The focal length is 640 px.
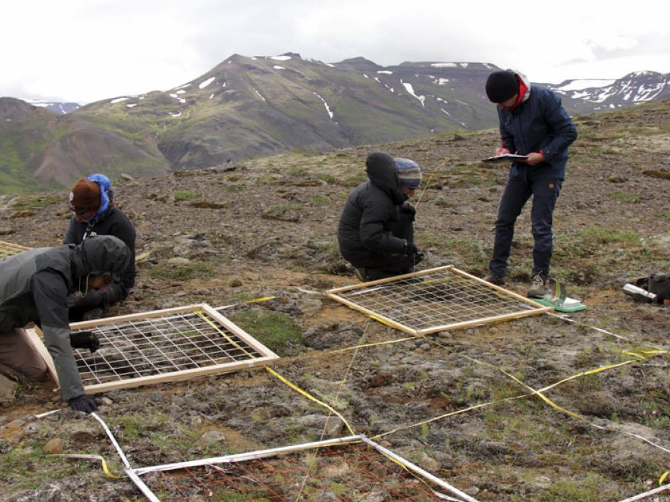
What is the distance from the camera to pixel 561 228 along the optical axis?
384 inches

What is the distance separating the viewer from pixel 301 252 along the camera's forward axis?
884 centimetres

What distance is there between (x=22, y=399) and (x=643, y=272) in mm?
6459

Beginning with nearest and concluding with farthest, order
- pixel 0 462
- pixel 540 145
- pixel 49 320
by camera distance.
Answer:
pixel 0 462
pixel 49 320
pixel 540 145

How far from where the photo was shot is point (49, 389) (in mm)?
4759

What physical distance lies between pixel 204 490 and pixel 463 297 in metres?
4.05

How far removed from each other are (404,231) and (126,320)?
2.99 meters

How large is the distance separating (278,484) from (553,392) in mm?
2188

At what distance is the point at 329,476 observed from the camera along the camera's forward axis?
3563 mm

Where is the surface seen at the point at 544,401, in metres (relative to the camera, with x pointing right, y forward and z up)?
(1.46, 4.45, -1.05)

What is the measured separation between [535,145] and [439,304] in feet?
6.21

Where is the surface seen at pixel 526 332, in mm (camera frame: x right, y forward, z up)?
(1752, 5825, -744)

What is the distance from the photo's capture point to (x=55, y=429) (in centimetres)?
392

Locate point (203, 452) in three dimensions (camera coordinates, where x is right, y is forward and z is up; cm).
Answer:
(-76, 374, -116)

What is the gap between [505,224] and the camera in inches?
274

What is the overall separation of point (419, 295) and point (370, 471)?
3419 millimetres

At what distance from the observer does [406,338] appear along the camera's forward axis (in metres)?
5.70

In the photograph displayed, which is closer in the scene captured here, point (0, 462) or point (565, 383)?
point (0, 462)

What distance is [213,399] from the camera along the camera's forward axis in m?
4.65

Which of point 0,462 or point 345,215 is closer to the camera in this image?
point 0,462

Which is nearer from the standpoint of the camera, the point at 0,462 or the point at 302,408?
the point at 0,462

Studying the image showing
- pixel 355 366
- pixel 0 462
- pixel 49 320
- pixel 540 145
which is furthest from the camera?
pixel 540 145

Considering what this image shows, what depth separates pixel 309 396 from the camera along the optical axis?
15.2 ft
